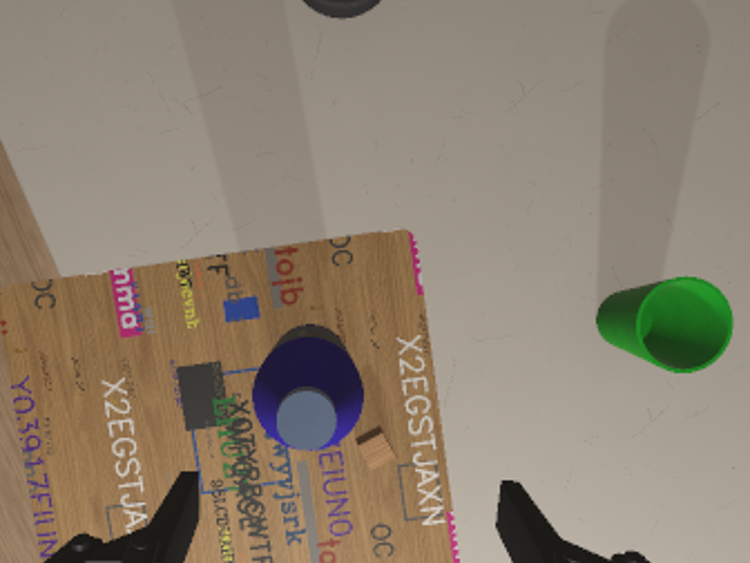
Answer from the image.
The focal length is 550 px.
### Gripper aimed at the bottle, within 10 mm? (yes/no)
No

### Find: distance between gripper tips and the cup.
413 mm

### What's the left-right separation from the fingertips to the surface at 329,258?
4 mm to the left

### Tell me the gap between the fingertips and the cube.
303 mm

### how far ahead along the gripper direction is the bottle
102 mm

